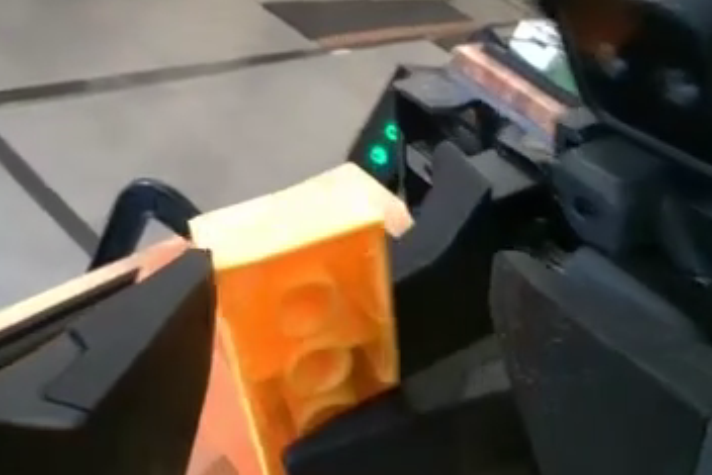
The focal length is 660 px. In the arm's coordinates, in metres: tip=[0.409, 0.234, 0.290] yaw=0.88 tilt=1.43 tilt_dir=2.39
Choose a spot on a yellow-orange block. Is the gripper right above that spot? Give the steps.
Yellow-orange block: pixel (296, 241)
Spot straight below the gripper: (273, 439)
Offset right in the picture ~ -0.011 m (as if seen from straight overhead; perspective puts the point's pixel right of the landing spot)
Offset up in the picture ~ 0.009 m
Picture right, in the arm's axes = (cos(yaw), sin(yaw)) = (cos(0.88), sin(0.88)) = (0.637, 0.771)
Picture up, in the arm's axes = (-sin(yaw), cos(yaw)) = (-0.771, 0.637)
Move = offset right * picture right + offset up * picture up = -0.011 * (0.637, 0.771) + 0.009 * (-0.771, 0.637) = (-0.014, -0.003) m
New position = tip + move = (0.409, 0.234) + (-0.014, -0.003) = (0.395, 0.231) m
Length of the move = sqrt((-0.014)**2 + (-0.003)**2) = 0.014 m
Lined up (within 0.02 m)? 0.014 < 0.02, so yes
